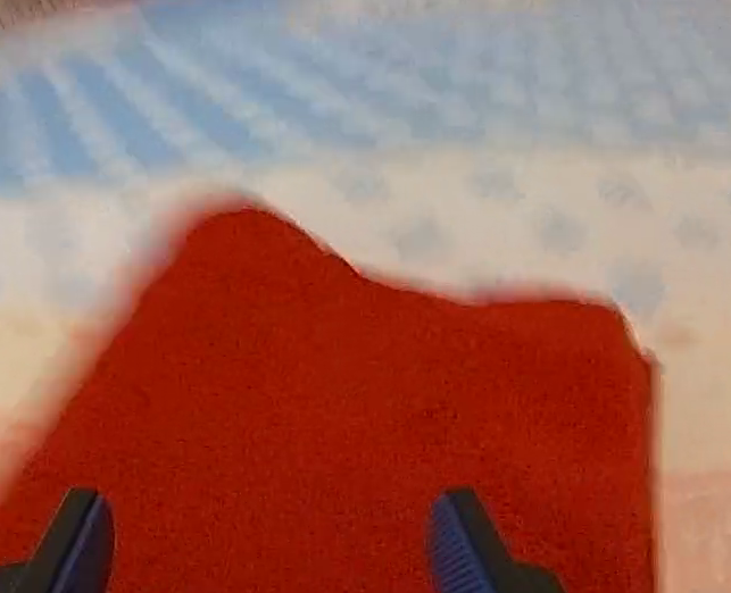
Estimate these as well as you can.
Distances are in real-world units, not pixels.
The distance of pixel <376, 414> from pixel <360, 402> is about 0.7 centimeters.
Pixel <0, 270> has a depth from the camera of 37.4 centimeters.
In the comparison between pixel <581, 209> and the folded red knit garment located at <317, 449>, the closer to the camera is the folded red knit garment located at <317, 449>.
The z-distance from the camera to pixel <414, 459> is 19.9 centimeters.
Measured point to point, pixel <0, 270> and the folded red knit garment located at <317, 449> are 27.2 centimeters apart.
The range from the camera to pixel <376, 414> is 21.3 centimeters.
